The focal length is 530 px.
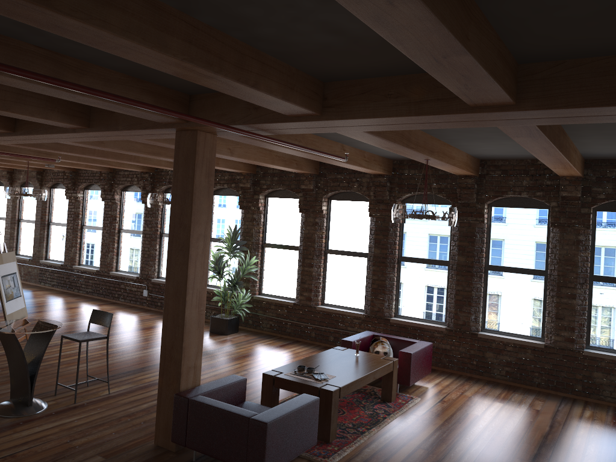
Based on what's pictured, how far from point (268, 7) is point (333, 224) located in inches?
290

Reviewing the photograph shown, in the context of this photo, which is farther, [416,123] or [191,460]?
[191,460]

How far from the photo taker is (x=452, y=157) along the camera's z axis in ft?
23.4

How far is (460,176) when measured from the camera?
27.3 feet

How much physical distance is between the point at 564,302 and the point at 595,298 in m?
0.43

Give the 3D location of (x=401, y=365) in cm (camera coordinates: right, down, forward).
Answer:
(125, 180, 725)

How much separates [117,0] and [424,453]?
4.97m

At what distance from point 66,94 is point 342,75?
211 cm

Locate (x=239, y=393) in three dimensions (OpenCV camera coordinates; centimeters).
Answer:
(-70, 166, 557)

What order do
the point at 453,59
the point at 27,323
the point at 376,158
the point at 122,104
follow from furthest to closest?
the point at 376,158
the point at 27,323
the point at 122,104
the point at 453,59

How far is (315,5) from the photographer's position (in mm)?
2680

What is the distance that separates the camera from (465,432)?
20.1 feet

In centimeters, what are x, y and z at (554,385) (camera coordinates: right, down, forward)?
(356, 223, 781)

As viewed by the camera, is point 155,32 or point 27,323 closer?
point 155,32

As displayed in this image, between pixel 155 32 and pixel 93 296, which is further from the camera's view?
pixel 93 296

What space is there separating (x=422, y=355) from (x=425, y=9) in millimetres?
6231

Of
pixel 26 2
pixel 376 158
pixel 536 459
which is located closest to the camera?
pixel 26 2

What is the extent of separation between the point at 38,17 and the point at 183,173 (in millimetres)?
2854

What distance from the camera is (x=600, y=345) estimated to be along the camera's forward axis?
765 centimetres

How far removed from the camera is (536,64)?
11.1ft

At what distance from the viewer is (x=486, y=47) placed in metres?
2.73

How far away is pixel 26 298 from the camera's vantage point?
41.4 feet

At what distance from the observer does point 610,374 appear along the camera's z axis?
7435mm
